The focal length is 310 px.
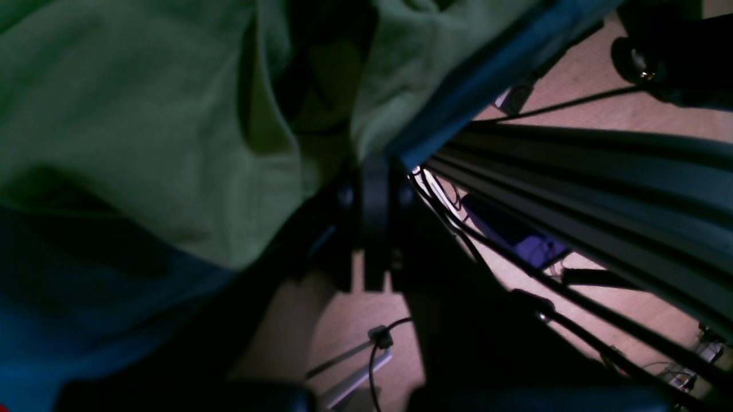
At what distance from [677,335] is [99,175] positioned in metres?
1.899

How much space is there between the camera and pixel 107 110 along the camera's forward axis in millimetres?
115

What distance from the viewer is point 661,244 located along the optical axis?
0.412 feet

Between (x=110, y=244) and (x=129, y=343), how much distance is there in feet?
0.189

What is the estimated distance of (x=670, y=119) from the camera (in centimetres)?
95.0

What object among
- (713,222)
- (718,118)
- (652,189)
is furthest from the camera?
(718,118)

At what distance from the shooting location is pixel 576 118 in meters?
0.905

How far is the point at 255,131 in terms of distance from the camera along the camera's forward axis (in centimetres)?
12.9

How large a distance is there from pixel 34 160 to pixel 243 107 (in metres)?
0.077

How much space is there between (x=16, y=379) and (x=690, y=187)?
33.2 centimetres

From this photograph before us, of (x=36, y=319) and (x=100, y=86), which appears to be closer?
(x=100, y=86)

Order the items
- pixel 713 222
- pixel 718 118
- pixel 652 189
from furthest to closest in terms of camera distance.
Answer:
pixel 718 118, pixel 652 189, pixel 713 222

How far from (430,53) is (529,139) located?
0.152m

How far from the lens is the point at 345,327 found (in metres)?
1.041

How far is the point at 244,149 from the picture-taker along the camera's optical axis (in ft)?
0.428

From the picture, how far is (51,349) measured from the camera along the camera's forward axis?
0.154 meters

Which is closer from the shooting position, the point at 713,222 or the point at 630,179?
the point at 713,222

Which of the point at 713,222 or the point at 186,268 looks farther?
the point at 186,268

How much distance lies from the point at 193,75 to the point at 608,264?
22.2 centimetres

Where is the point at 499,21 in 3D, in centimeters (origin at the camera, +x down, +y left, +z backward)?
(-8.2, -5.5, -13.4)

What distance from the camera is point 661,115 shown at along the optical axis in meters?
0.941

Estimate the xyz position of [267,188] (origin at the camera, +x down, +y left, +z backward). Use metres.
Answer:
(-0.009, 0.045, -0.134)

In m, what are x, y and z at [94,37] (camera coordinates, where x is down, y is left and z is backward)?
(-0.062, 0.099, -0.109)
